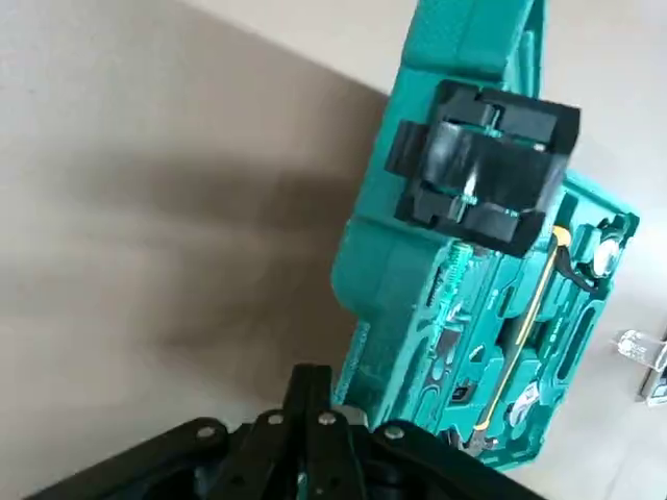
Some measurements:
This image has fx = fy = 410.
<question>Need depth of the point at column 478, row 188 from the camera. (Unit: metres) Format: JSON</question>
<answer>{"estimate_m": 0.117}</answer>
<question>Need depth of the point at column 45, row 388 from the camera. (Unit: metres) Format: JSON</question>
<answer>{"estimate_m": 0.230}</answer>
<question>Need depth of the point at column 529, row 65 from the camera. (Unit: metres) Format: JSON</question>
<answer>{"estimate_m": 0.163}</answer>
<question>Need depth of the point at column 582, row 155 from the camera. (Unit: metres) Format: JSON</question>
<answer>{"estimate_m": 0.434}</answer>
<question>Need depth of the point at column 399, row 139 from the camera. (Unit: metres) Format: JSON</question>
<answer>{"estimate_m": 0.132}</answer>
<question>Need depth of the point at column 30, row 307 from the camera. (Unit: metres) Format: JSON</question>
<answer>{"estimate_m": 0.215}</answer>
